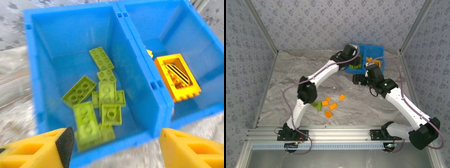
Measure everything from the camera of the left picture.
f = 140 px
1. I need the approach-axis distance from the fingertips to the blue bin located at (x=35, y=73). Use centimeters. Round it. Spell it out.
Nine centimetres.
2. which way in the cam pic up or down so the jaws face the blue bin located at (x=35, y=73)
Up.
3. Give me the side offset to the blue bin located at (x=35, y=73), measured from the fingertips. Use centimeters. Round it. Spell it out.
Left by ten centimetres.
